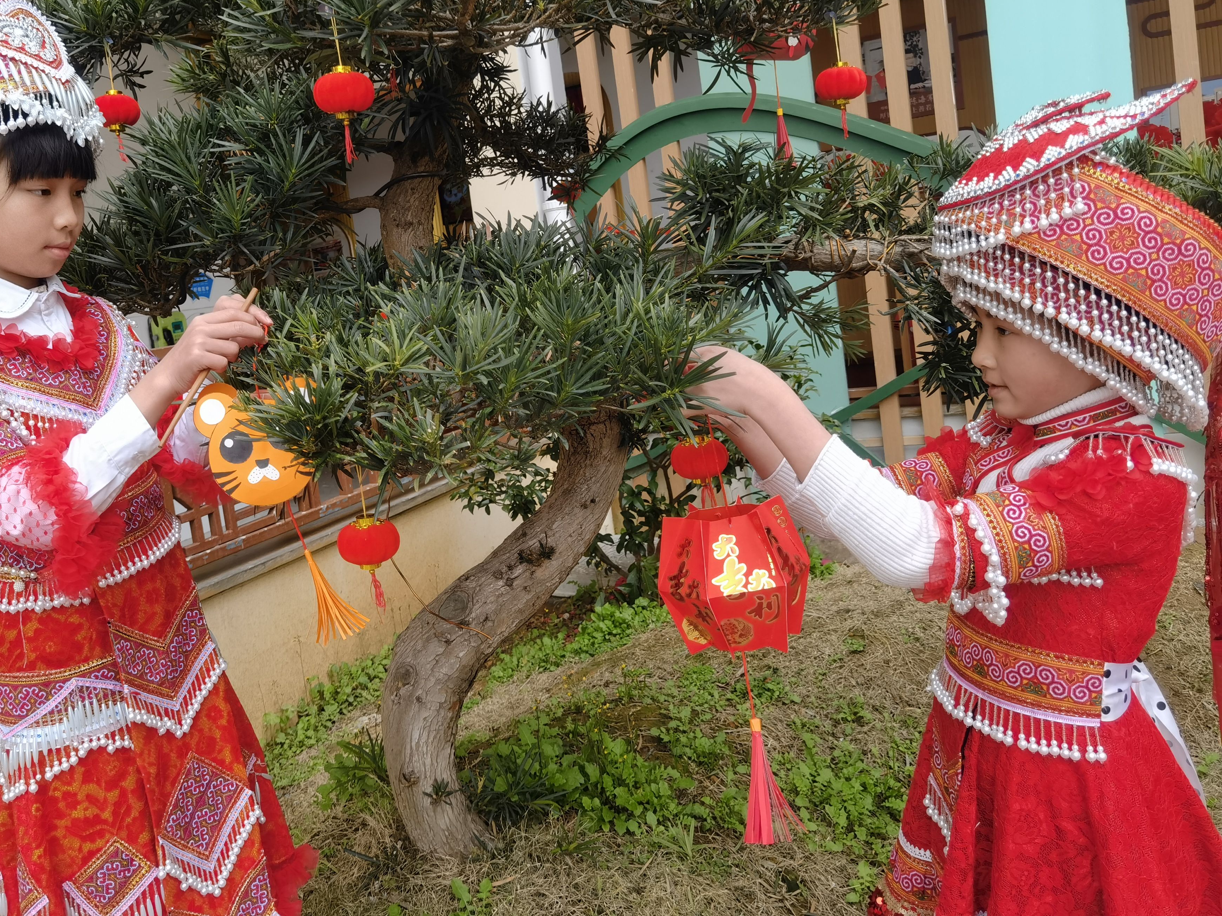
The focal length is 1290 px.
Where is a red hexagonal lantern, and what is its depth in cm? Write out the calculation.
Pixel: (739, 609)
Endpoints: (724, 506), (770, 842)
Apparent size = sqrt((770 - 724)^2 + (842 - 506)^2) = 339 px
Actual size: about 33.9 cm
Depth = focal length * actual size / apparent size = 1290 * 33.9 / 339 = 129.0 cm
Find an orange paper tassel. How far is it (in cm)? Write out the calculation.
Pixel: (329, 599)
Endpoints: (286, 503), (345, 638)
Apparent size = sqrt((345 - 286)^2 + (638 - 503)^2) = 147 px
Actual size: about 15.4 cm
Depth = focal length * actual size / apparent size = 1290 * 15.4 / 147 = 135.1 cm
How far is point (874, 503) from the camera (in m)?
1.278
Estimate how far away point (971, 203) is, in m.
1.299
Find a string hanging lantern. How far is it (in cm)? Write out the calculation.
Pixel: (343, 92)
Endpoints: (333, 16), (353, 161)
Apparent size = sqrt((353 - 333)^2 + (161 - 16)^2) = 146 px
Actual size: about 14.9 cm
Depth = focal length * actual size / apparent size = 1290 * 14.9 / 146 = 131.7 cm
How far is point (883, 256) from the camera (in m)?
1.693
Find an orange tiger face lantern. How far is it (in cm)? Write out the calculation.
Pixel: (245, 452)
Endpoints: (198, 397), (287, 501)
Apparent size = sqrt((287 - 198)^2 + (501 - 397)^2) = 137 px
Actual size: about 12.8 cm
Depth = focal length * actual size / apparent size = 1290 * 12.8 / 137 = 120.5 cm
